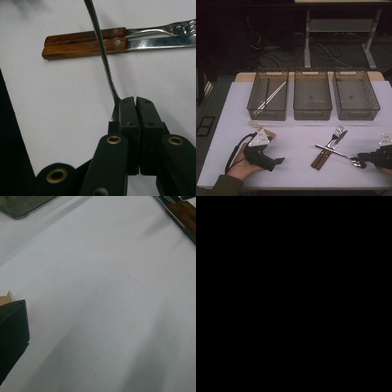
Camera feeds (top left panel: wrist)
Report the depth value at the wood-handled fork located at x=140, y=32.
Answer: 17.9 cm
Tell me how far into the scene the spot at pixel x=152, y=125 sits, measured from the camera.
Answer: 7.7 cm
Does the spot at pixel x=10, y=118 appear closer to the camera than the spot at pixel x=159, y=118 in this picture?
Answer: No
Could you estimate how far the spot at pixel x=64, y=35 is from the camera?
Answer: 20.8 cm
Looking at this photo, what's the depth of the spot at pixel x=122, y=87?
Answer: 15.9 cm
